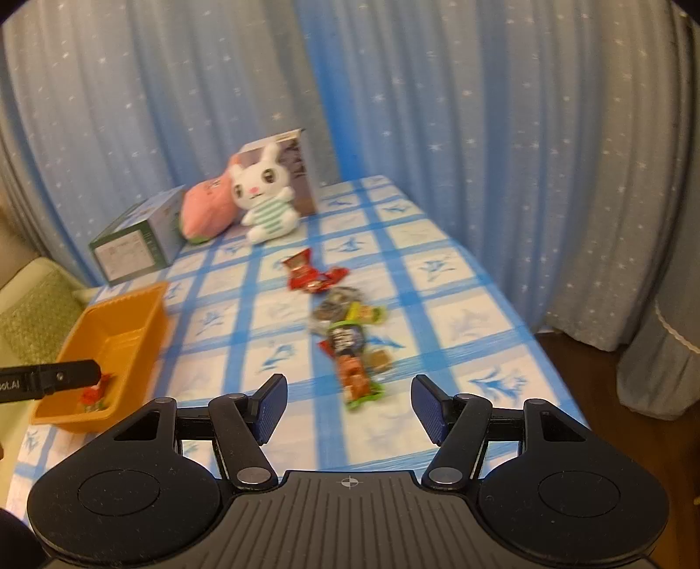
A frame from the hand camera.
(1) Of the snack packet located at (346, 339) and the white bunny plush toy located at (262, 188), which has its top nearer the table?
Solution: The snack packet.
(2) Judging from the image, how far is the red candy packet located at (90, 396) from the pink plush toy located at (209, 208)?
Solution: 47.9 centimetres.
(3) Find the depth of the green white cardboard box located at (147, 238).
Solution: 62.6 centimetres.
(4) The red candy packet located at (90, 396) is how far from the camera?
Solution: 36.6 centimetres.
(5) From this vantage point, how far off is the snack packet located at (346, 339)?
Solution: 37.5 centimetres.
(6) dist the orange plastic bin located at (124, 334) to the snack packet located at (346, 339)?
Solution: 43.5 centimetres.
